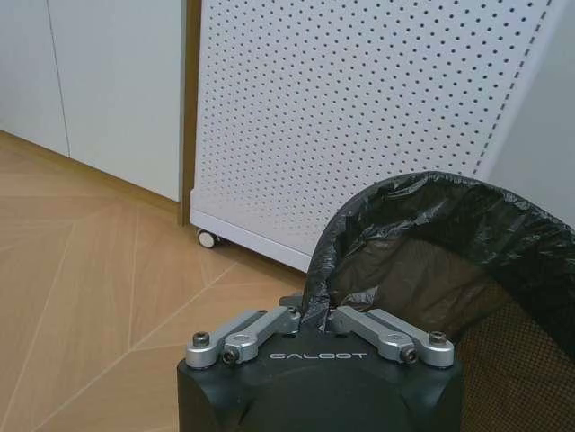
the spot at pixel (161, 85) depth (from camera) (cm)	75.3
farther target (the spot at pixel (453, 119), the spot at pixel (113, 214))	spot at pixel (113, 214)
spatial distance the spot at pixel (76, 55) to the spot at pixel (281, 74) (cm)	56.1
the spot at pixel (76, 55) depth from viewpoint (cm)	83.2
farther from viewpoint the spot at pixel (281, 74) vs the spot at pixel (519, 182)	spot at pixel (519, 182)
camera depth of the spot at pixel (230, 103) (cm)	66.8
